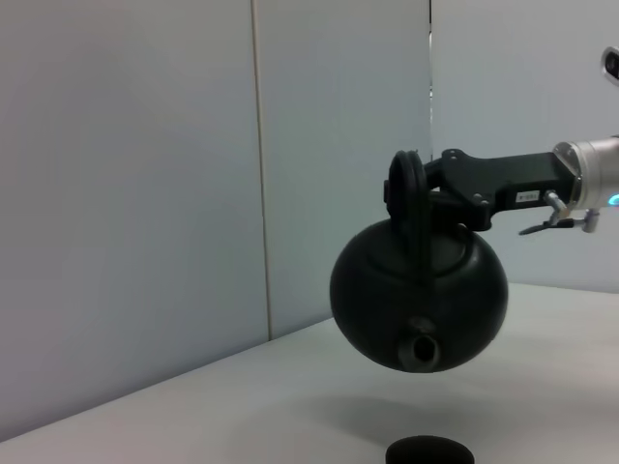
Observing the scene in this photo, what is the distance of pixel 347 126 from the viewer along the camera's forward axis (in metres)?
0.773

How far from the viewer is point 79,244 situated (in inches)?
19.72

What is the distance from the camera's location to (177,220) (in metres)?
0.574

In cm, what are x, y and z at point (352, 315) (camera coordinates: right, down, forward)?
(3.4, 5.5, 39.8)

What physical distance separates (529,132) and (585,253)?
0.189 meters

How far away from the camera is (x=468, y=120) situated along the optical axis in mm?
906

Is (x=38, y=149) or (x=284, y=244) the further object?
(x=284, y=244)

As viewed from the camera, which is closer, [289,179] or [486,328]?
[486,328]

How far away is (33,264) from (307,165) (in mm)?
344

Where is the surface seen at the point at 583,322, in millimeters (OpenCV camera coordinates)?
(326, 102, 691)

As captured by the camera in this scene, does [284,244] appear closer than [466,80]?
Yes

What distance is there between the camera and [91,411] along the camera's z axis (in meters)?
0.510

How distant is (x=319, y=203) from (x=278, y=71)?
0.170 meters

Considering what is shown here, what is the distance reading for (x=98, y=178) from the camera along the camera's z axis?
509 millimetres

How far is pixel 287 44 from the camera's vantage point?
675mm

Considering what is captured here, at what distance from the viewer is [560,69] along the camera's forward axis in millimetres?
815

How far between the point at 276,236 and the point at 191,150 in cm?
15.4
